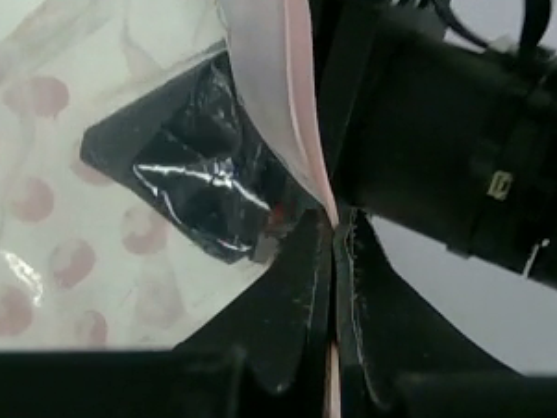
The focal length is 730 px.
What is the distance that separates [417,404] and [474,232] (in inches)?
6.37

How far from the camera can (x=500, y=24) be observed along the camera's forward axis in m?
0.656

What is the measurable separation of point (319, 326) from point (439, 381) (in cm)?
5.7

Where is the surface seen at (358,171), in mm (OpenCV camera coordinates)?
(22, -11, 198)

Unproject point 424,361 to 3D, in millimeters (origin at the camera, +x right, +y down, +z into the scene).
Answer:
(16, 16, 78)

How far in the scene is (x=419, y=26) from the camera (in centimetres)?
20.4

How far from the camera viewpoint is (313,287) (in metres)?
0.103

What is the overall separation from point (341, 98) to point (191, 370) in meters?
0.155

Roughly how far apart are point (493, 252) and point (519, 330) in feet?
1.834

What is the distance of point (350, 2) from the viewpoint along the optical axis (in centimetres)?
17.6

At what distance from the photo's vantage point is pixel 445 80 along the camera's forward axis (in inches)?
7.46

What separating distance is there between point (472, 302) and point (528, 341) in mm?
64

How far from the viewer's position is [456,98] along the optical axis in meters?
0.187

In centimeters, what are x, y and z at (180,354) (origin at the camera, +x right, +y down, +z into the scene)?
(-0.5, 0.7, 3.7)

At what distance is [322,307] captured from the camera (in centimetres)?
9.7

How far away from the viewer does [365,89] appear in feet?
0.613

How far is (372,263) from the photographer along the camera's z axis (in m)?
0.114
